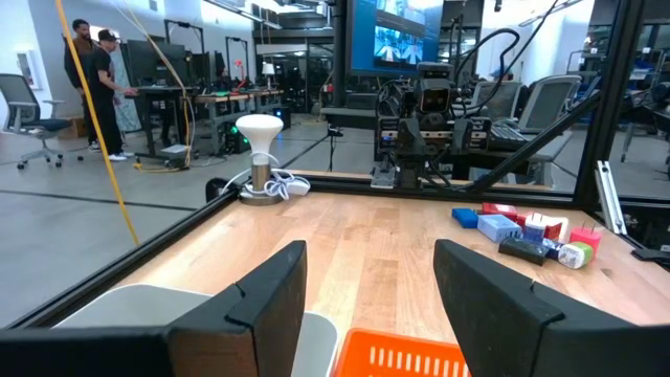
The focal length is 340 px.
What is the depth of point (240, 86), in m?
5.034
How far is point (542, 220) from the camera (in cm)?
54.7
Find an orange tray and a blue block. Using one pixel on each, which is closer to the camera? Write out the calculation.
Orange tray: pixel (380, 354), depth ≈ 25.6 cm
Blue block: pixel (496, 225), depth ≈ 54.4 cm
Depths: 25.6 < 54.4
Closer: orange tray
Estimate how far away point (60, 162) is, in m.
4.177
